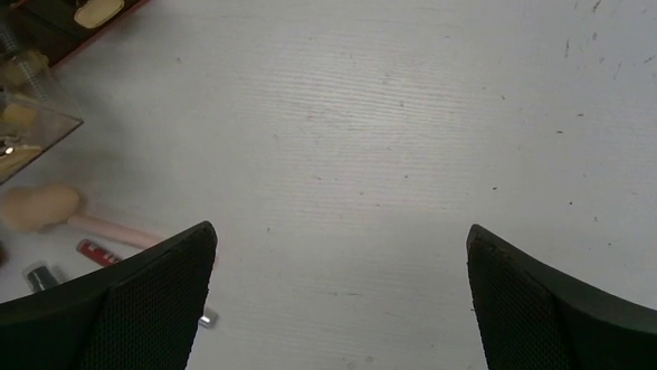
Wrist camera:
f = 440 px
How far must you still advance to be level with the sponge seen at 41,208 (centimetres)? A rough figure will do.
12 cm or so.
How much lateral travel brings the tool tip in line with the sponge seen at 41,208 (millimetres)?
Around 251 mm left.
